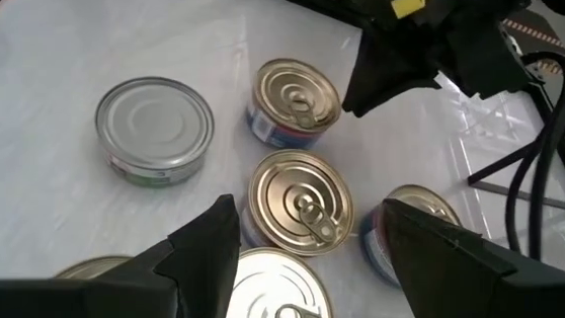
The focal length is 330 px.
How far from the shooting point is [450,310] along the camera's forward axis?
70 millimetres

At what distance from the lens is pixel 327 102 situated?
310 millimetres

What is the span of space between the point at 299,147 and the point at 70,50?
22.8 cm

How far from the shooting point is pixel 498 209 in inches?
15.22

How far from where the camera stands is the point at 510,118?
0.501 metres

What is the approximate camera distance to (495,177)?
412 mm

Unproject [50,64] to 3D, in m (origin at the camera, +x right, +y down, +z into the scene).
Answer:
(-0.202, -0.082, 0.281)

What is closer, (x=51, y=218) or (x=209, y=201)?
(x=51, y=218)

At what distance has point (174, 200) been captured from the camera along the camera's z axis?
260mm

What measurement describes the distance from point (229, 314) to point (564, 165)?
552 mm

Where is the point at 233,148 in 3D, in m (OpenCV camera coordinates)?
(-0.045, -0.010, 0.303)

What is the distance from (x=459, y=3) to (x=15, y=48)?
356 mm

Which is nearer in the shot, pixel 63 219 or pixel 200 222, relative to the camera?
pixel 200 222

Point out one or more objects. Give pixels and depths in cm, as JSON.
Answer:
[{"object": "gold can", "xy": [300, 203], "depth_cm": 24.9}, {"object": "silver-lidded can", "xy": [153, 131], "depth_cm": 24.7}]

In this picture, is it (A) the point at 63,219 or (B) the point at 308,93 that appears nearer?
(A) the point at 63,219

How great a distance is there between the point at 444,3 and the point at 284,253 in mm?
205

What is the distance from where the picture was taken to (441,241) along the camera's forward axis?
7.3 cm

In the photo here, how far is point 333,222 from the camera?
0.249 m
